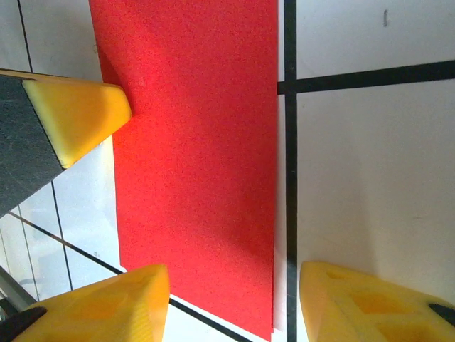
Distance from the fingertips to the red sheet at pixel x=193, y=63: three inches.
